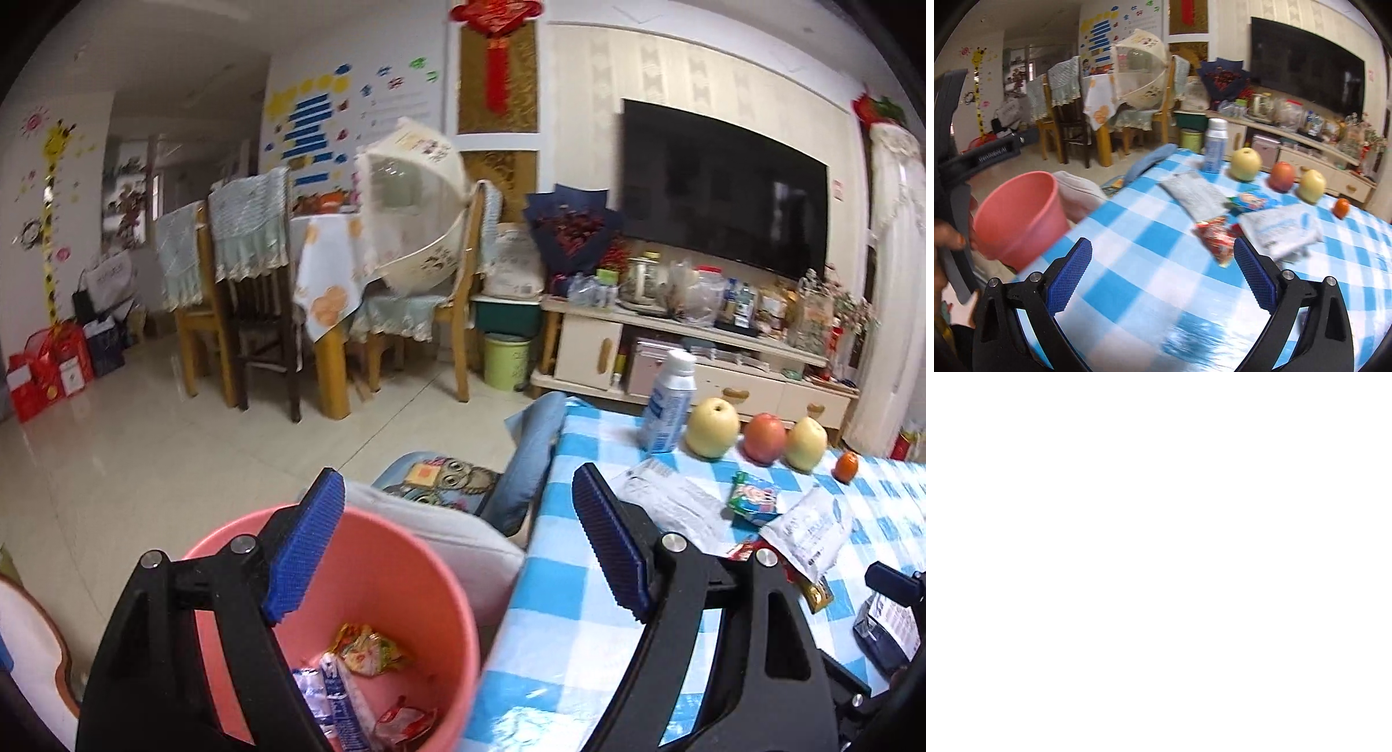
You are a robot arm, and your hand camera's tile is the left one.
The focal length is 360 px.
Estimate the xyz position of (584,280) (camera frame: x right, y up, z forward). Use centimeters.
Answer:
(51.4, 39.3, 133.7)

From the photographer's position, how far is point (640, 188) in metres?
1.29

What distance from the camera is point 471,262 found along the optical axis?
1310 mm

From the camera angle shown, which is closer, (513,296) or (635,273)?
(635,273)

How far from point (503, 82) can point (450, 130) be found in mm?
385

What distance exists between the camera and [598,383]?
1419mm

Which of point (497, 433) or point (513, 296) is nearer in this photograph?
point (497, 433)

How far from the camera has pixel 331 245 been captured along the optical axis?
109.3 centimetres

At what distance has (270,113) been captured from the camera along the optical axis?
5.878ft

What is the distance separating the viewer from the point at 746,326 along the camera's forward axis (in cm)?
116.1

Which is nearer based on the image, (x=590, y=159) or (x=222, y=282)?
(x=222, y=282)

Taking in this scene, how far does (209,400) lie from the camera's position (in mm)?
1421

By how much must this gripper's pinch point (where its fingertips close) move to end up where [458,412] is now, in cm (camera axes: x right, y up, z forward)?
(0.8, -10.7, 132.9)

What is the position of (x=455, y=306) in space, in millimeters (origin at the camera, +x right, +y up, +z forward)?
(-6, 281, 1365)

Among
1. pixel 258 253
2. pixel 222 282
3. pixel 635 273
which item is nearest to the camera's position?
pixel 258 253

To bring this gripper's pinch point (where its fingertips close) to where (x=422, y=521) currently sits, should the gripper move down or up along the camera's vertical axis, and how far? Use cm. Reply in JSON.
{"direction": "down", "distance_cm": 9.4}

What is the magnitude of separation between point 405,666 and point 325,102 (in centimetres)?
263.2

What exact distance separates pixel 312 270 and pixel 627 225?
1.34 meters

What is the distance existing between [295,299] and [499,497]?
3.070ft

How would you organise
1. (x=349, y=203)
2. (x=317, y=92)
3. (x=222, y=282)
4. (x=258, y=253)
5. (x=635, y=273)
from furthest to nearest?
(x=317, y=92)
(x=349, y=203)
(x=635, y=273)
(x=222, y=282)
(x=258, y=253)

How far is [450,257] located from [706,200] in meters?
1.24

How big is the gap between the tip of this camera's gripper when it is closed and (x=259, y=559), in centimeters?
8.0

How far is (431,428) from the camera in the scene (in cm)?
133.8

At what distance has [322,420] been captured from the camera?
1.34 meters

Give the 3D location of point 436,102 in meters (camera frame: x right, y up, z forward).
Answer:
(-0.111, 1.481, 1.476)

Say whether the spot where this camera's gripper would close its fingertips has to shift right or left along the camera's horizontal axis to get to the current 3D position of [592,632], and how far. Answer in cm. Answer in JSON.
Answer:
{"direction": "right", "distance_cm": 10.0}

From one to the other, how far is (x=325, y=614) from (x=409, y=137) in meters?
1.36
